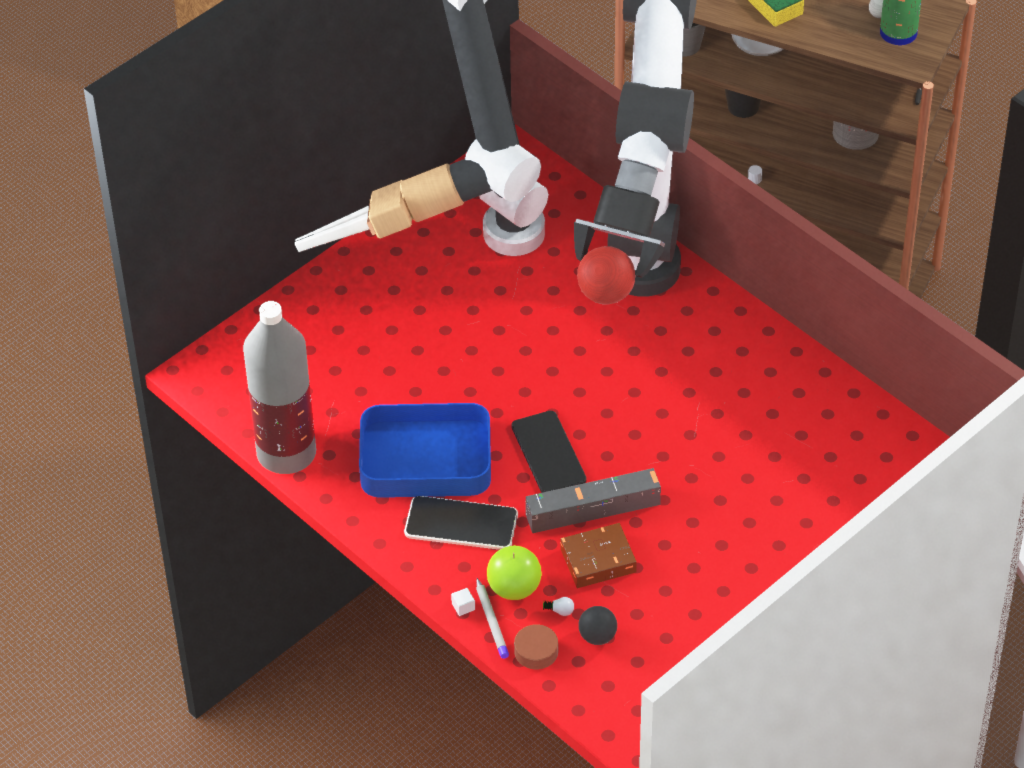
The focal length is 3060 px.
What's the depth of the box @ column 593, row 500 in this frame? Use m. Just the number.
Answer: 4.37
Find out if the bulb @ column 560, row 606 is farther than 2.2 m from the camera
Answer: yep
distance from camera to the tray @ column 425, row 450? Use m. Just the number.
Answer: 4.49
